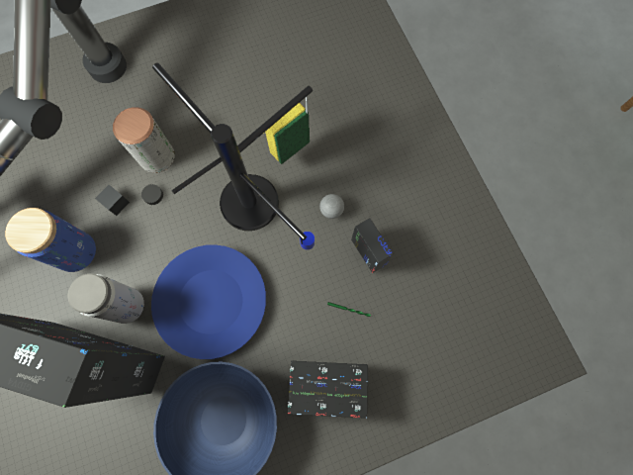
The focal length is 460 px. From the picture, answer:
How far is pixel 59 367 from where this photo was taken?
495 mm

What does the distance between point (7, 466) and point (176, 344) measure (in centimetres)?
31.2

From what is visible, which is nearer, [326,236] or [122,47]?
[326,236]

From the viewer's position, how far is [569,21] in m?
1.849

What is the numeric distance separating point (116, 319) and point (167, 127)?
372 millimetres

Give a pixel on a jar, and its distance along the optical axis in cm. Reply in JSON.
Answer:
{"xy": [49, 239], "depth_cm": 67.2}

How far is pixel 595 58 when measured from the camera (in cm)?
180.1

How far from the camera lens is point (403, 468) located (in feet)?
4.615

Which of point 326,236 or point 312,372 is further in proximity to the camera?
point 326,236

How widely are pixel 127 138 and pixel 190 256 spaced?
216 mm

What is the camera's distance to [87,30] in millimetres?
786

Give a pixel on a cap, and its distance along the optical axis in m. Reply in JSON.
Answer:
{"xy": [152, 194], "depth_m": 0.821}

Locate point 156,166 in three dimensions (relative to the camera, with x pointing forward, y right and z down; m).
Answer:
(0.818, -0.284, -0.126)

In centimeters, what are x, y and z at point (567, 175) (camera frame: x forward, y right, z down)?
(166.8, 90.9, -22.4)

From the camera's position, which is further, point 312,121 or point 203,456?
point 312,121

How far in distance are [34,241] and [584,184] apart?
1.706 m

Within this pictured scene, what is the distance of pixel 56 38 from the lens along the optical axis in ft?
3.032

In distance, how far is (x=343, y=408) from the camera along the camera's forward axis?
26.55 inches

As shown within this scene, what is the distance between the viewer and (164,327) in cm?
75.4
